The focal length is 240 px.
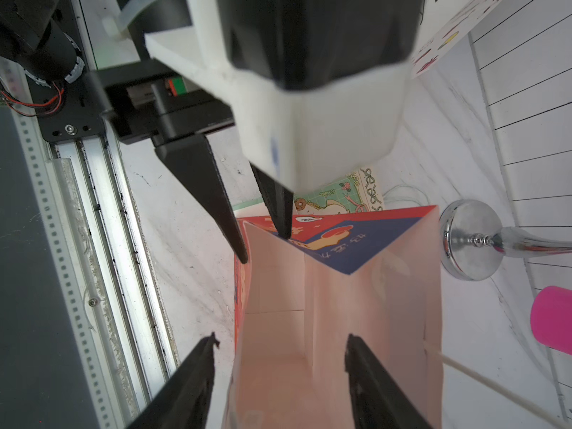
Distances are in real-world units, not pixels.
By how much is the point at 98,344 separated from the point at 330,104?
0.413 meters

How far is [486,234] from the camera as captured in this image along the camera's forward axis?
457 millimetres

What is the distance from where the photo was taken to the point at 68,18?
310 millimetres

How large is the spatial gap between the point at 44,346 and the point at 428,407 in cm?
42.1

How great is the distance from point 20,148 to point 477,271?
743 mm

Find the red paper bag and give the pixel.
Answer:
(336, 315)

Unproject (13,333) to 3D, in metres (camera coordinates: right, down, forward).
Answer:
(-0.338, 0.137, 0.288)

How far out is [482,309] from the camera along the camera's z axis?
0.487m

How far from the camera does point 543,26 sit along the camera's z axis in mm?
435

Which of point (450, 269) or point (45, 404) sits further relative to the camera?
point (450, 269)

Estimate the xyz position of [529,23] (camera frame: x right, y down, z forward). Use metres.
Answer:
(0.445, -0.327, 0.450)

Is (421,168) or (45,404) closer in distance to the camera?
(45,404)

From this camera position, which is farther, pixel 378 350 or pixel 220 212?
pixel 378 350

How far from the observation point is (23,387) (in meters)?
0.288

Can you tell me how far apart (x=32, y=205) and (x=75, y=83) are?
0.160 m

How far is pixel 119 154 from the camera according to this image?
332mm

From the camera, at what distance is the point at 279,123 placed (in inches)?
1.86

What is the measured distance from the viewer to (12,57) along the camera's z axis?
0.239 m
